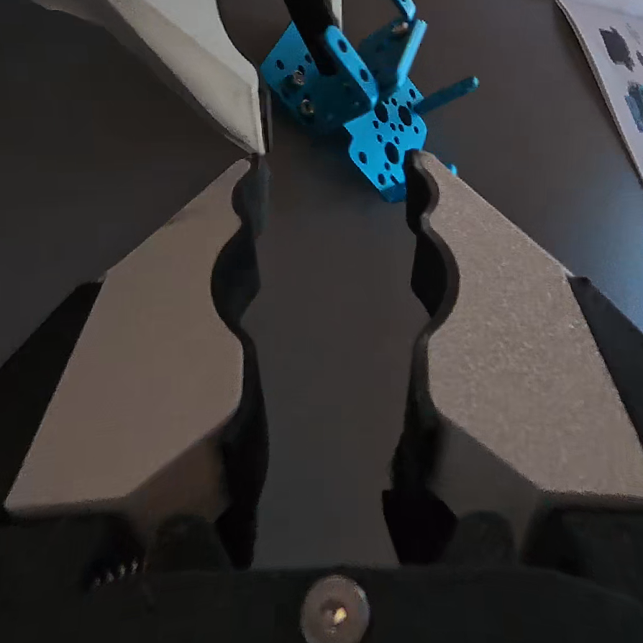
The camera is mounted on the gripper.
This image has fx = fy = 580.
Depth estimate for the surface at (x=637, y=42), please.
A. 0.313 metres B. 0.941 metres C. 0.181 metres D. 0.543 metres
=> A
Please report the distance between the lens and the surface at (x=183, y=4).
A. 0.114 metres B. 0.217 metres
=> A
Tell me the distance from the camera to the surface at (x=237, y=543).
A. 0.144 metres B. 0.066 metres C. 0.030 metres
=> A
